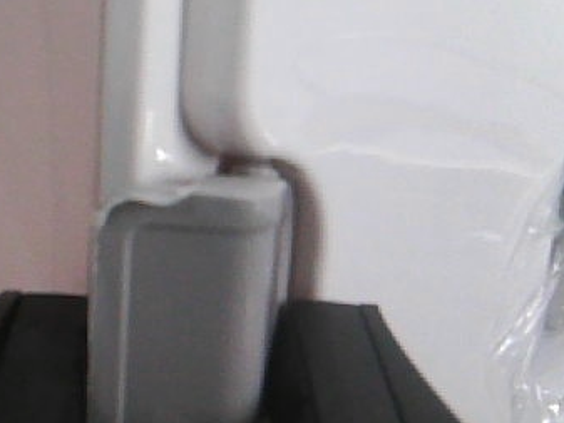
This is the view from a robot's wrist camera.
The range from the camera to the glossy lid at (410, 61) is 113 millimetres.
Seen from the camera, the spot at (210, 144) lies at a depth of 97 millimetres.
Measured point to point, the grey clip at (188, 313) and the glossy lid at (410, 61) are 47 millimetres apart.
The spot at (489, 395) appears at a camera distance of 163 millimetres.
